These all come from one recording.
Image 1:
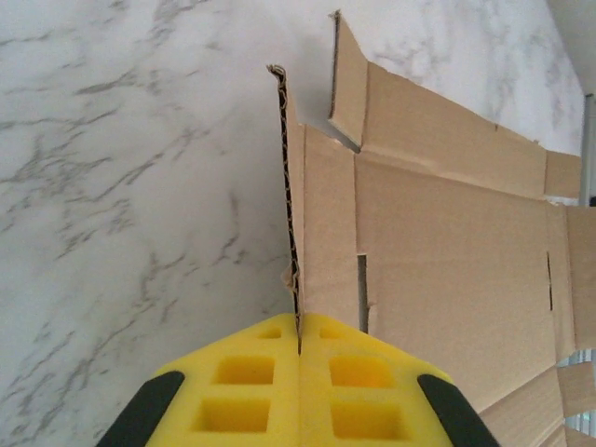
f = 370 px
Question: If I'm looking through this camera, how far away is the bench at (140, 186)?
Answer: 4.8 in

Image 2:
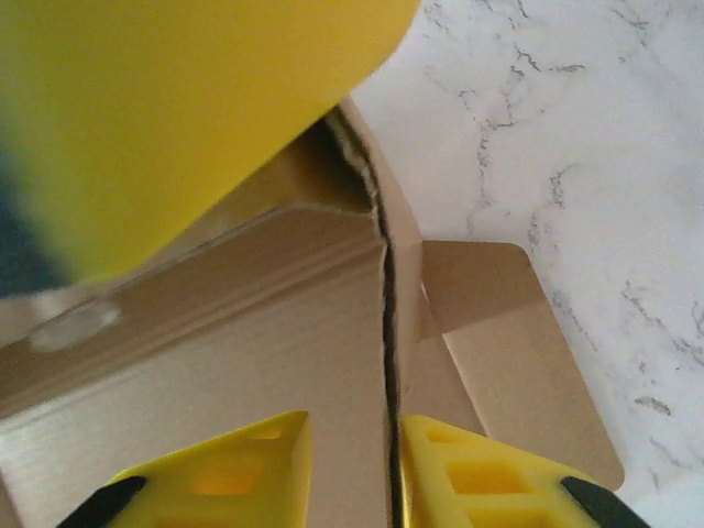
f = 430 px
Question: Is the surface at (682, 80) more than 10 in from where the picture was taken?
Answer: no

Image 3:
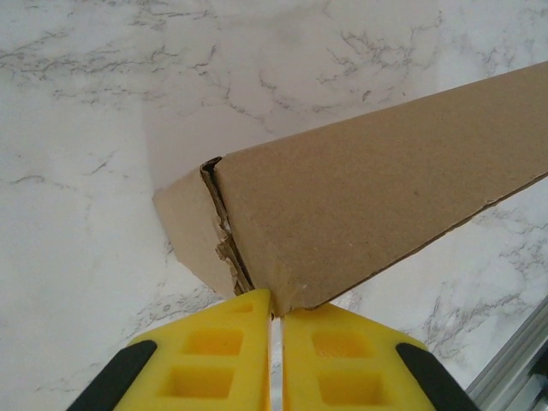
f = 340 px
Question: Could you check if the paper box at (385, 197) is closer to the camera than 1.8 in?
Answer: no

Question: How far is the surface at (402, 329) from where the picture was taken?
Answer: 12.3 in

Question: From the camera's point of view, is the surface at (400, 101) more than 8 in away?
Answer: yes

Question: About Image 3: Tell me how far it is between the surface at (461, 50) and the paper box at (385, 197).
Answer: 14.9 in

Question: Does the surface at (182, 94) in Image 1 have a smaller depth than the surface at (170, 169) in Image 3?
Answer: yes

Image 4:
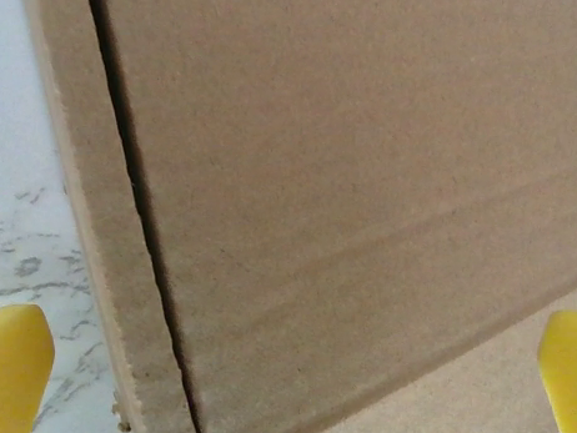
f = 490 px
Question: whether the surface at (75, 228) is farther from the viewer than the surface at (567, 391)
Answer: yes

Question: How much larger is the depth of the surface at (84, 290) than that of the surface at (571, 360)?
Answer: 1.5 in

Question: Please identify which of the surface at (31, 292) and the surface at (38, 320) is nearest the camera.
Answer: the surface at (38, 320)

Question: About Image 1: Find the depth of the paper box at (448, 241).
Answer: 9.3 in

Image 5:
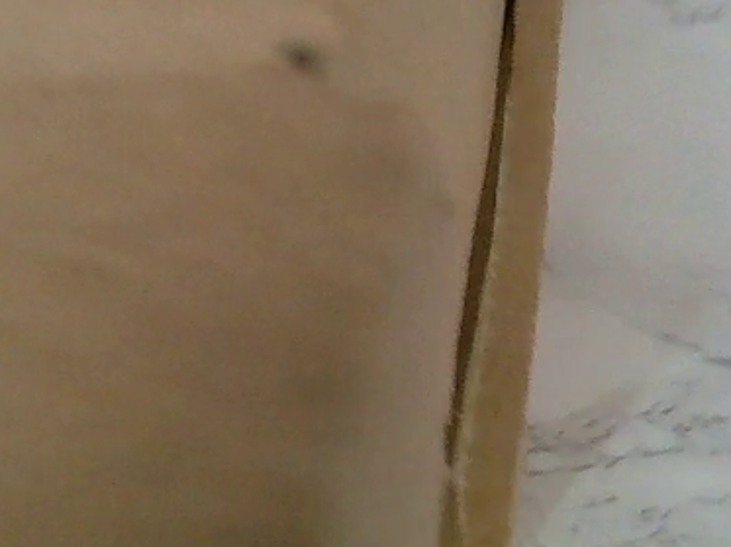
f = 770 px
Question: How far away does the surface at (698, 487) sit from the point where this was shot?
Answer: 6.0 in

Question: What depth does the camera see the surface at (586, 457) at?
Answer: 6.1 in

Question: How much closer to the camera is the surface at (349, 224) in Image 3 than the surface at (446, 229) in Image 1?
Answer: 5.7 in

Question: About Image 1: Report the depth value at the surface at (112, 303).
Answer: 4.5 in

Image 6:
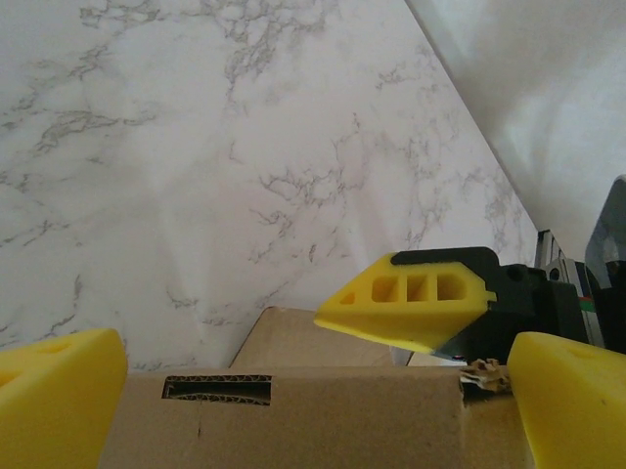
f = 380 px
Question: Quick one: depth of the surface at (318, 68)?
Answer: 13.5 in

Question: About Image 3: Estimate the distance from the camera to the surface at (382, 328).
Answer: 2.7 in

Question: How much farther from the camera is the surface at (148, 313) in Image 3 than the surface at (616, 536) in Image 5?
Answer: 3.1 in

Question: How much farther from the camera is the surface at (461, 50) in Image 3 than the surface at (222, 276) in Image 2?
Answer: 6.7 in

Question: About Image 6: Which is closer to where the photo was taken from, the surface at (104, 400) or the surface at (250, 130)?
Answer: the surface at (104, 400)

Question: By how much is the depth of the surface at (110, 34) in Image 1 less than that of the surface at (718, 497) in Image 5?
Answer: 1.1 in

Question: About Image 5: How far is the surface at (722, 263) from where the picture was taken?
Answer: 6.4 in

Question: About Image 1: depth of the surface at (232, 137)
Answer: 5.9 in

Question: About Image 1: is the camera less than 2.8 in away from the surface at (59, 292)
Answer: no

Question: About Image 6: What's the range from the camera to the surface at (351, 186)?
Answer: 12.9 in

